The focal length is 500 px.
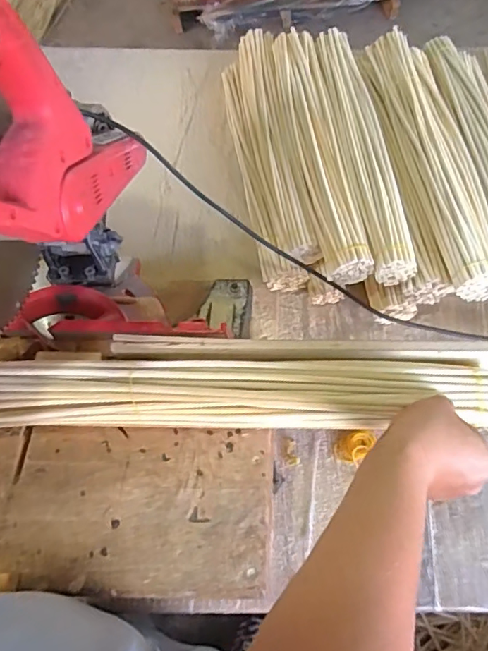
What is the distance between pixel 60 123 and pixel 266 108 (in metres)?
0.473

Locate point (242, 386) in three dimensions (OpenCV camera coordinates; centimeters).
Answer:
(0.0, 5.9, 50.2)

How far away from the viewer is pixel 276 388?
499 millimetres

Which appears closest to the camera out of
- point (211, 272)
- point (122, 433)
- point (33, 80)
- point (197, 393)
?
point (33, 80)

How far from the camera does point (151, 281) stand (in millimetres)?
778

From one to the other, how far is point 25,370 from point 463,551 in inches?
20.57

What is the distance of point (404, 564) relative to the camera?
30.4 cm

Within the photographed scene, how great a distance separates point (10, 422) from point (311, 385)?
30.0cm

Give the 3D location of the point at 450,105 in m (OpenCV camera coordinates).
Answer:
(0.347, -0.369, 0.792)

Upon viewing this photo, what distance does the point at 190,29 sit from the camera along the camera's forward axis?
221.8 centimetres

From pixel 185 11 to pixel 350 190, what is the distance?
76.16 inches

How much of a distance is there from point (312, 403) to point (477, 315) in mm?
356

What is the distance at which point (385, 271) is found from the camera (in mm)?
618

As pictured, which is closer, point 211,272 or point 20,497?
point 20,497

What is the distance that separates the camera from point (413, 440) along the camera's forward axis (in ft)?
1.207

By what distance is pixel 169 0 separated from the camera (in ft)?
7.088

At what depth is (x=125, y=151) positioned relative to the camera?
1.820 feet

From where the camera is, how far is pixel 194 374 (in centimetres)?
50.8

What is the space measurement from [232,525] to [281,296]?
34.6cm

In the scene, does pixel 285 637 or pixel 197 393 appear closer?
pixel 285 637

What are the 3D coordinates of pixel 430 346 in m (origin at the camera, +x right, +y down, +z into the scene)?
(0.189, 0.021, 0.494)

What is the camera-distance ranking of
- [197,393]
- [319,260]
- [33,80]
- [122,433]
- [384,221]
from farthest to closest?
[319,260] → [384,221] → [122,433] → [197,393] → [33,80]
